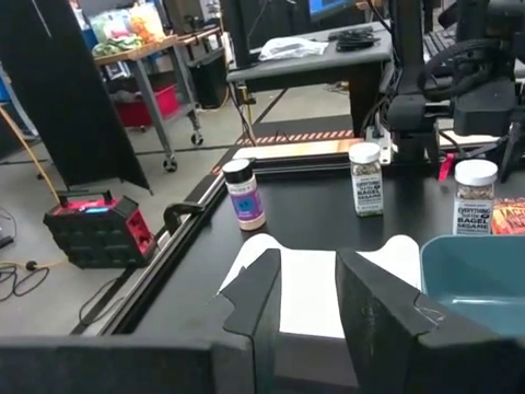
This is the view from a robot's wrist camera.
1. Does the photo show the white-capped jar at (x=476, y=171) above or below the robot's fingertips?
above
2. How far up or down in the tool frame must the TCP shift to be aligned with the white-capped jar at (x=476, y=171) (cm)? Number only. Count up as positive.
-5.4
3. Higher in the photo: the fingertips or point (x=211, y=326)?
the fingertips
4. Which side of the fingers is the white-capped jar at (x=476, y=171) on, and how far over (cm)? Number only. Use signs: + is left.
-22.4
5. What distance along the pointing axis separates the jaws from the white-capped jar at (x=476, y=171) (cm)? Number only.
30.6
